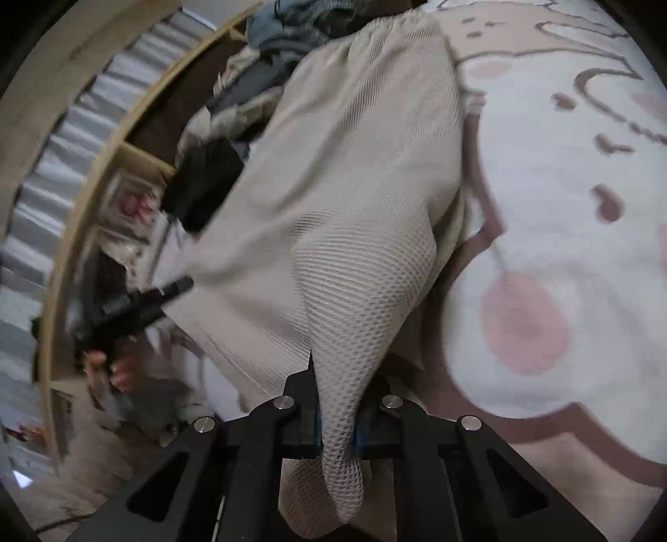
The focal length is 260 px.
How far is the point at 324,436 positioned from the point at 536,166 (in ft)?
0.552

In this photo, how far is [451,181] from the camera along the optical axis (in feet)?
0.403

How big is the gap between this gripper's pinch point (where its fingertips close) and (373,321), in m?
0.049

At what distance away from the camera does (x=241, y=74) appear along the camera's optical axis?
1.284 ft

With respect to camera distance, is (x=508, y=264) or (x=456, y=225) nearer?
(x=508, y=264)

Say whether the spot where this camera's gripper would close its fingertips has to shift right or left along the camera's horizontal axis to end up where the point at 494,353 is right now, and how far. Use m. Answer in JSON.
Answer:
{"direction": "right", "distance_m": 0.068}

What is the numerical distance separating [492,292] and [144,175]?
2.834ft

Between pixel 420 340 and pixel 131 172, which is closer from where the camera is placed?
pixel 420 340

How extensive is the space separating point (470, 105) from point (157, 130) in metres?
0.821

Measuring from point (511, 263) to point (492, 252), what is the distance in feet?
0.040

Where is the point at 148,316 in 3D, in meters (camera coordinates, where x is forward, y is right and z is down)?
(0.259, -0.234, 0.037)

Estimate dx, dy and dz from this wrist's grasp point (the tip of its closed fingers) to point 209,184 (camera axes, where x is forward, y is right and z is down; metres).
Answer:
(0.214, -0.198, -0.194)

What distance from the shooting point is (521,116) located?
113mm

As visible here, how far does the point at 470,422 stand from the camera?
2.61 inches

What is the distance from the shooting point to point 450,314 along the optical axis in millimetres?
115

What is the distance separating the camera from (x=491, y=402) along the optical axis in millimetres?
88

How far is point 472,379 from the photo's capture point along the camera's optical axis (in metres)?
0.098

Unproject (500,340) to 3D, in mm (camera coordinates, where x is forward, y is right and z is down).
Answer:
(95, 72, 24)

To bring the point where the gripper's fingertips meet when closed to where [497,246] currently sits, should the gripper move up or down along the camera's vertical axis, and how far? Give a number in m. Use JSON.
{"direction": "up", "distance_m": 0.056}

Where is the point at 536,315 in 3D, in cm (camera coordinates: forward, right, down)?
(8.6, 8.7, 1.3)

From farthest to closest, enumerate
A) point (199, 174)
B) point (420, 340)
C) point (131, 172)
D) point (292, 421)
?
1. point (131, 172)
2. point (199, 174)
3. point (420, 340)
4. point (292, 421)

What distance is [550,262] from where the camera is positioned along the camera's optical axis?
8.7 cm

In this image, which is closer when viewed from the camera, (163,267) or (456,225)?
(456,225)

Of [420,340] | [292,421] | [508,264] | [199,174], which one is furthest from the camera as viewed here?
[199,174]

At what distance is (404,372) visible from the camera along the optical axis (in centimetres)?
12.2

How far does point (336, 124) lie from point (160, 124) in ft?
2.354

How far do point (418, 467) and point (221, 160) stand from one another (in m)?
0.425
